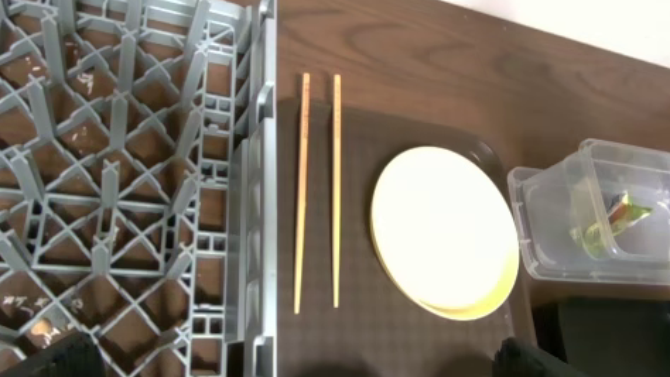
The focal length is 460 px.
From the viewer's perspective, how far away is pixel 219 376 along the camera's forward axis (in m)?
0.34

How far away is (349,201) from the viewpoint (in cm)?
46.7

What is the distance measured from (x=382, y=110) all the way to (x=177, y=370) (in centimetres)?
34.7

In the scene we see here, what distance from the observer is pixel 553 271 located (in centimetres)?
55.6

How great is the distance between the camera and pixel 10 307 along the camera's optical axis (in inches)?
11.92

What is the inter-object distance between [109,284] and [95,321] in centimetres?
2.8

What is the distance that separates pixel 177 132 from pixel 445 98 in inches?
13.47

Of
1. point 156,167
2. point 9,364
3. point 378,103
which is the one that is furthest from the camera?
point 378,103

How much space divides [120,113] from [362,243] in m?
0.25

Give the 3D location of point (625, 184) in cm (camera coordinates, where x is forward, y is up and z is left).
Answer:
(64.7, 0.5, -38.9)

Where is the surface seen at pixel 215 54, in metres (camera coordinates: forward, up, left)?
(0.436, 0.129, 0.115)

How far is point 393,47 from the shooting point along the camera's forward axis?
58.0cm

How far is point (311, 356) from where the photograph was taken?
393 millimetres

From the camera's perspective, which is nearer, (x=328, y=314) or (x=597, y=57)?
(x=328, y=314)

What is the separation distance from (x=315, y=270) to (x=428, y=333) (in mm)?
132

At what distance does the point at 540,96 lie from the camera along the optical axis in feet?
2.22

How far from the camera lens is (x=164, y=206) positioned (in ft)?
1.20

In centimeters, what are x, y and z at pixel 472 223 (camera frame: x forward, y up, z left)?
(52.5, -4.0, -15.2)

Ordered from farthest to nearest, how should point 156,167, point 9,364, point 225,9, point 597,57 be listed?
point 597,57 > point 225,9 > point 156,167 > point 9,364

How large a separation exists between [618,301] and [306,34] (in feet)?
1.62

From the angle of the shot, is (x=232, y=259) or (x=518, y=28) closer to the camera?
(x=232, y=259)

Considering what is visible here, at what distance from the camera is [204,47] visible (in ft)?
1.15

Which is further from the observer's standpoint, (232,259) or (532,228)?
(532,228)
